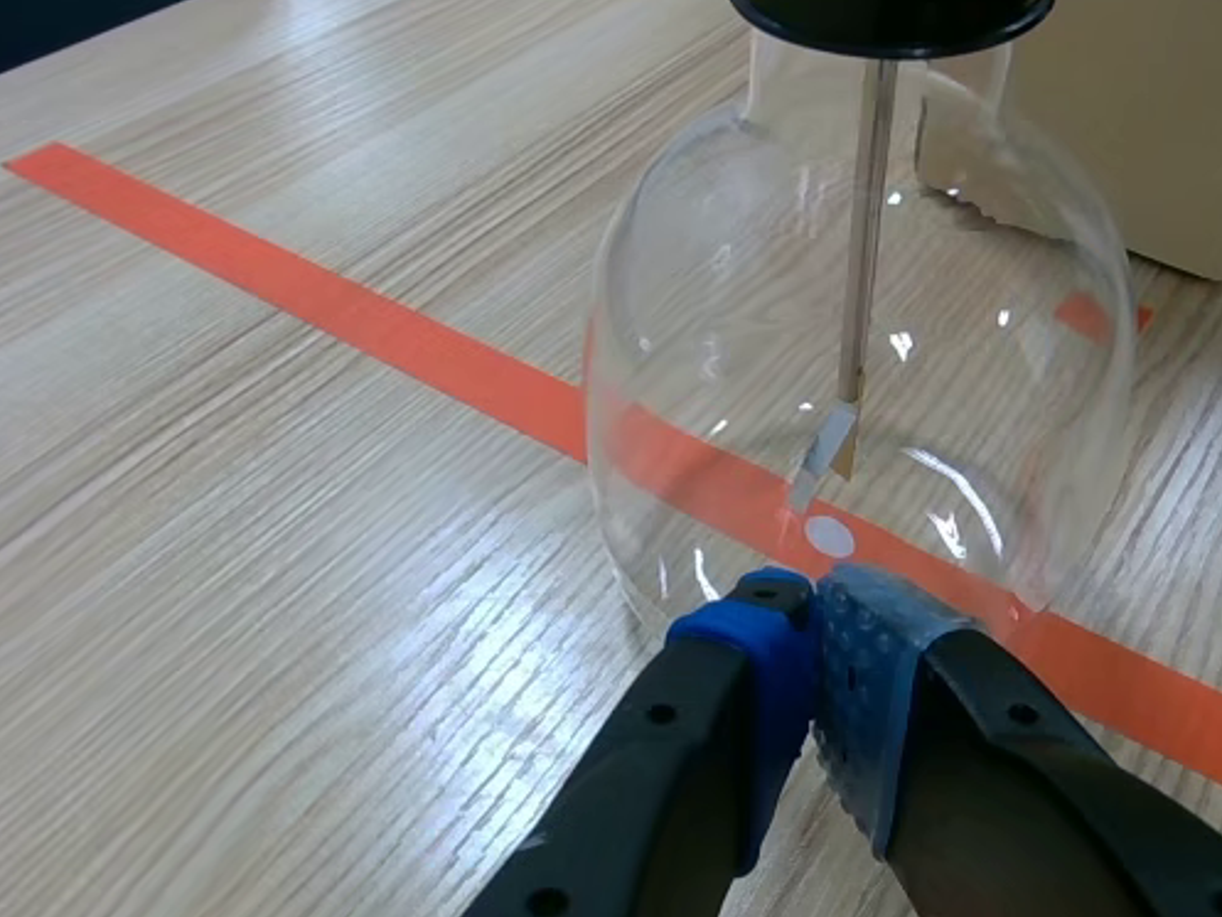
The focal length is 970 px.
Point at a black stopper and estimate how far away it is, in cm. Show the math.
Position in the image: (864, 11)
Endpoints: (738, 11), (1048, 11)
Apparent size = 1048 − 738 = 310 px
True size ≈ 3.7 cm
Distance from the camera = focal length × true size / apparent size = 970 × 3.7 / 310 = 11.6 cm
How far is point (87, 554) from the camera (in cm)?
21.0
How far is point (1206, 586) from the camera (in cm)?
20.6
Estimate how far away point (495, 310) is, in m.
0.264
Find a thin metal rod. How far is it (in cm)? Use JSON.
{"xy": [874, 124], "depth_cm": 11.8}
